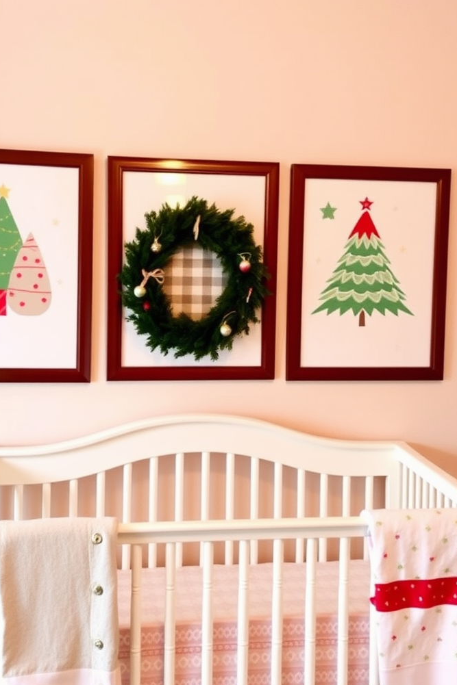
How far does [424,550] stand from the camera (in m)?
1.82

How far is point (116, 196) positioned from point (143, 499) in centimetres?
94

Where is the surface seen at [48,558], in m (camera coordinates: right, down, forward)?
(-0.40, 0.48, 1.73)

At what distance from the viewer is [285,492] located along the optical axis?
2.48 m

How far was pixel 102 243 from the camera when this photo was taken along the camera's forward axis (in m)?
2.33

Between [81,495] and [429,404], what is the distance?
116cm

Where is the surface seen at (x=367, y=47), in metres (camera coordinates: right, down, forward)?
(0.44, -0.93, 2.40)

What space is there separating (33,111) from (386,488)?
159cm

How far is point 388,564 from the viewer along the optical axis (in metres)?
1.81

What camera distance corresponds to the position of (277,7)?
2.35 meters

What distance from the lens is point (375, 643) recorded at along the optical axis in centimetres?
186

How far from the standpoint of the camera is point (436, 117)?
2459 millimetres

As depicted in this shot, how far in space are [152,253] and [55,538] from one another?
0.91m

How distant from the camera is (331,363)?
246cm

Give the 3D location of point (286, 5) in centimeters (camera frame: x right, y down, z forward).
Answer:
(18, -104, 236)

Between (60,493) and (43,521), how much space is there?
64 centimetres

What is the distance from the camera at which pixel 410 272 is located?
8.09 feet

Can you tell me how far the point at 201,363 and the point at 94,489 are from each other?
509 mm
